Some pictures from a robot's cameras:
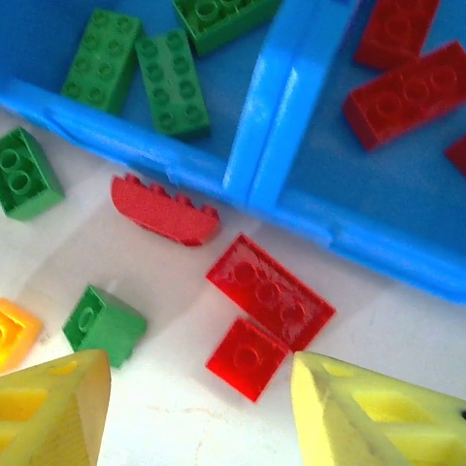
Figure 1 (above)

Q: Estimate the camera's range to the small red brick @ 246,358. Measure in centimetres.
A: Estimated at 19.7 centimetres.
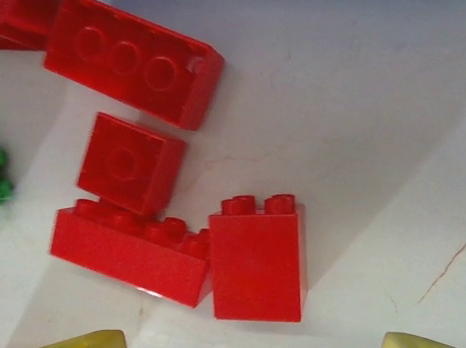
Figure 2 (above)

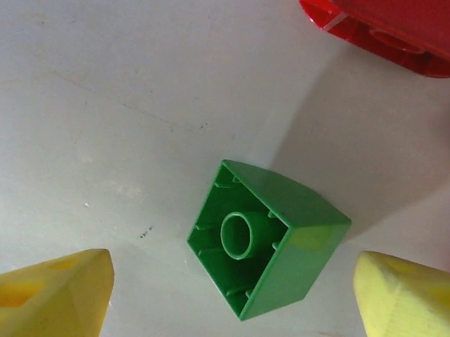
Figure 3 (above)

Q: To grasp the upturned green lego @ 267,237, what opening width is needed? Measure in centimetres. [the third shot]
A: 4.1 centimetres, roughly.
